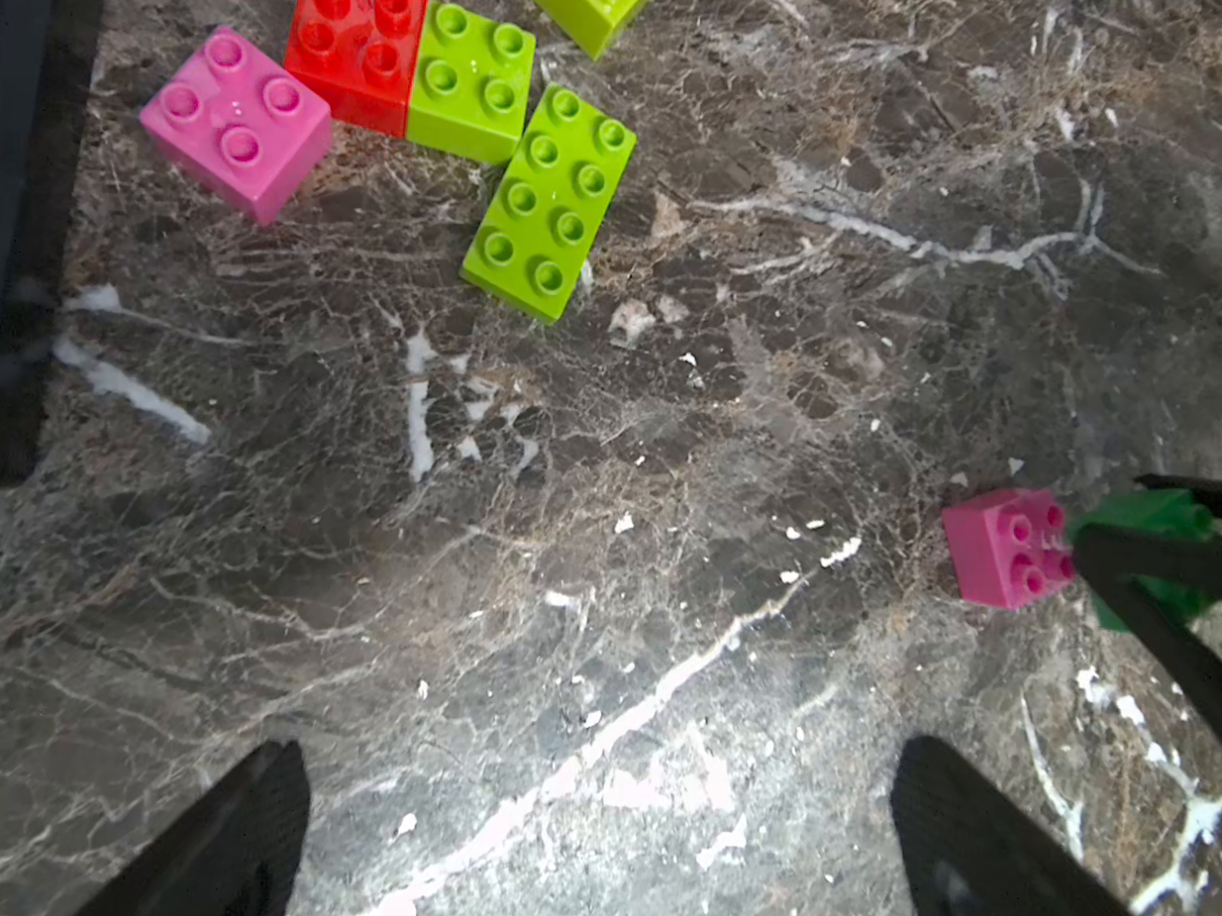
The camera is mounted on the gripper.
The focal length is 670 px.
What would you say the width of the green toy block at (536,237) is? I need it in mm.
31 mm, roughly.
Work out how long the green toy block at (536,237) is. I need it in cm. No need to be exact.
Best guess, 6 cm.
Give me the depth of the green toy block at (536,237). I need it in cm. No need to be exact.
About 20 cm from the camera.
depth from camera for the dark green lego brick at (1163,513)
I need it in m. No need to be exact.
0.20 m or so.
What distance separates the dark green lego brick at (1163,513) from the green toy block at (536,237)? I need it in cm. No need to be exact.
Around 20 cm.
